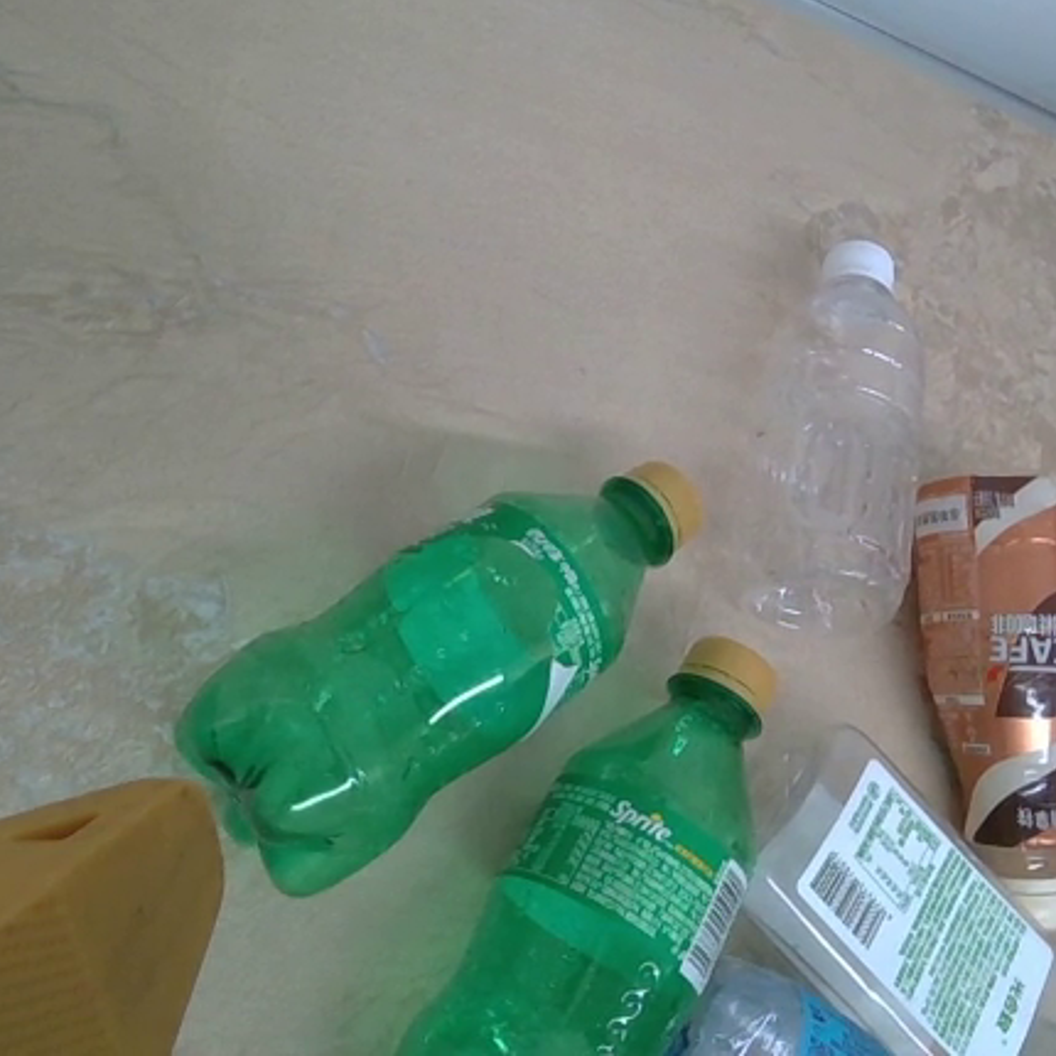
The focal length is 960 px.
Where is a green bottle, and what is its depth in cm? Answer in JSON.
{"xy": [332, 725], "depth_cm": 22.1}
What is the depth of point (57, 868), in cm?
7.4
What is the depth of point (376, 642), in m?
0.234
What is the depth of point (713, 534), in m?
0.361
